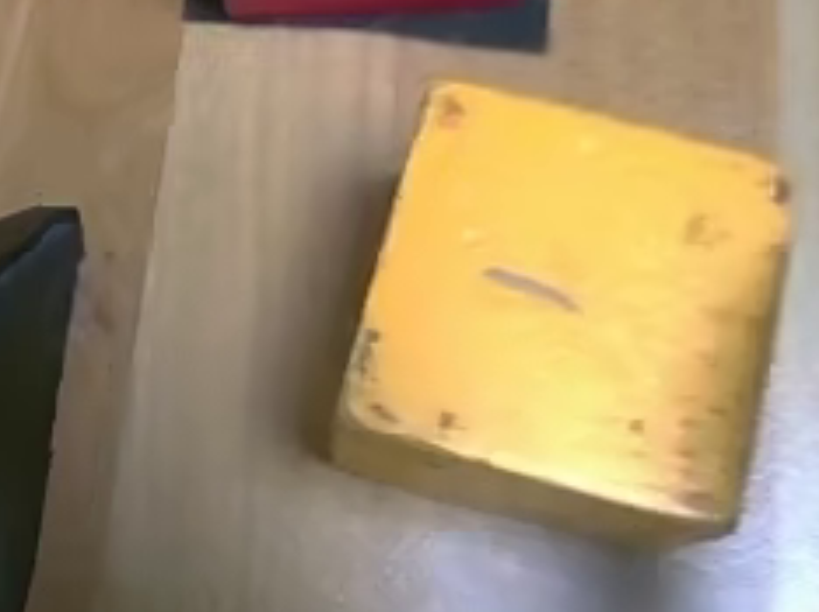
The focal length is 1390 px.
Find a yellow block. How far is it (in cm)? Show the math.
Pixel: (561, 312)
Edge pixels: (375, 267), (767, 357)
Apparent span = √((767 − 375)² + (357 − 267)²) = 402 px
True span ≈ 3.9 cm
Depth = focal length × true span ÷ apparent span = 1390 × 3.9 ÷ 402 = 13.5 cm
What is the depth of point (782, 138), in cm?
18.2
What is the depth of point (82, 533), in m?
0.163
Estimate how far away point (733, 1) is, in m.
0.189
